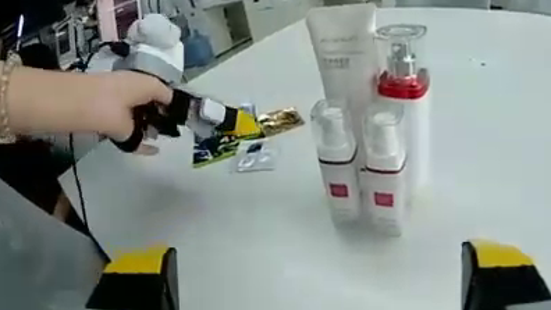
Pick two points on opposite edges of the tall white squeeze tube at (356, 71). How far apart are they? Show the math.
Physical span ≈ 4.7 cm
Edge pixels: (320, 73), (376, 71)
Apparent span = √((376 - 320)² + (73 - 71)²) = 56 px
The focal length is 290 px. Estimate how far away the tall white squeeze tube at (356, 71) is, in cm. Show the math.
Depth = focal length · physical span / apparent span = 290 · 4.7 / 56 = 24.3 cm
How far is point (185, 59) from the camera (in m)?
3.39
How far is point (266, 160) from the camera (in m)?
0.38
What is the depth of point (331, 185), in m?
0.23
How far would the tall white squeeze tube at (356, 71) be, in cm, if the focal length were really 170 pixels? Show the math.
Depth = focal length · physical span / apparent span = 170 · 4.7 / 56 = 14.3 cm
